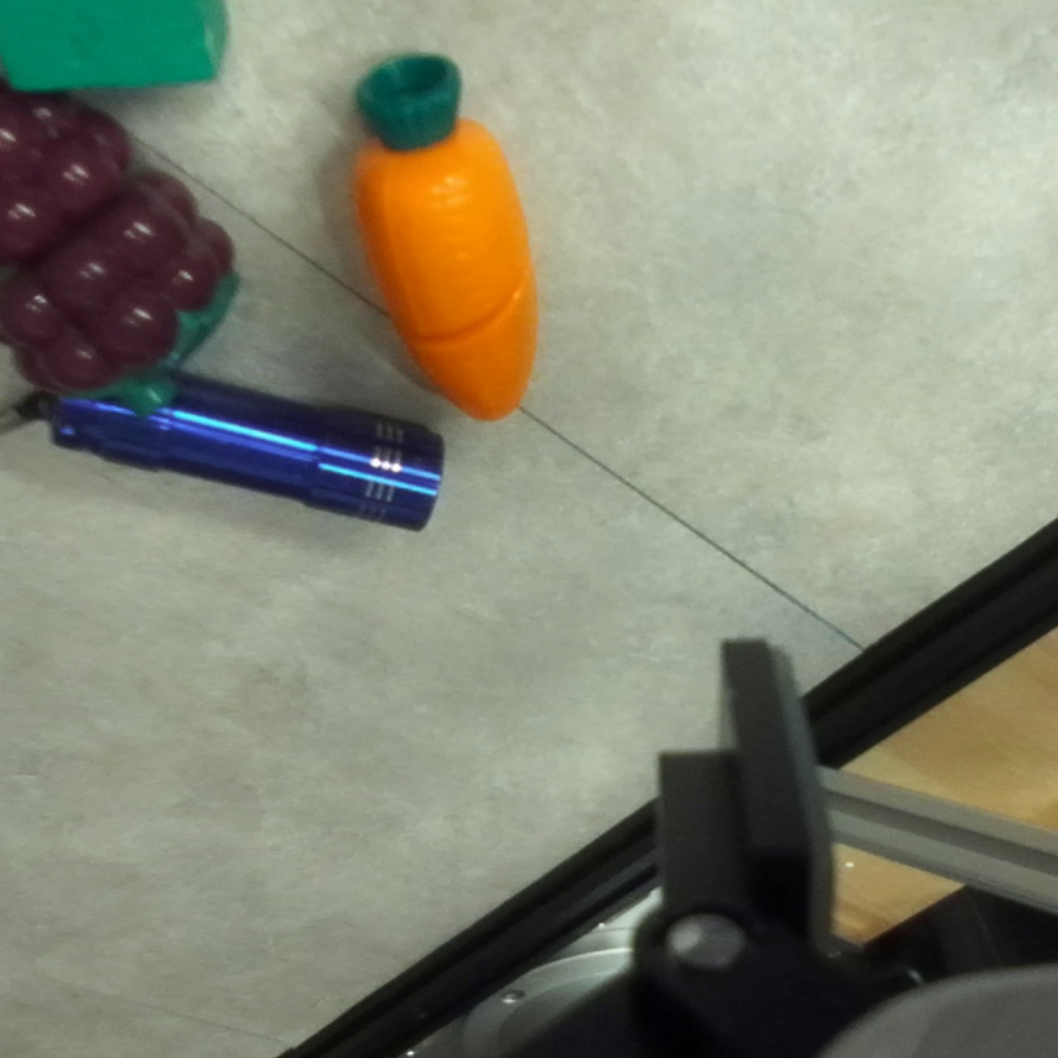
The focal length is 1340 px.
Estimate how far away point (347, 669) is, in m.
0.397
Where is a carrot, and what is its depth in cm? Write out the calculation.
Pixel: (442, 223)
Edges: (399, 57), (493, 419)
Span in the image = √((493 − 399)² + (419 − 57)²) = 374 px
Real span ≈ 7.9 cm
Depth = focal length × real span ÷ span in the image = 1340 × 7.9 ÷ 374 = 28.3 cm
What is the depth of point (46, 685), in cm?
38.5
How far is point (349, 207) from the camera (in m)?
0.292
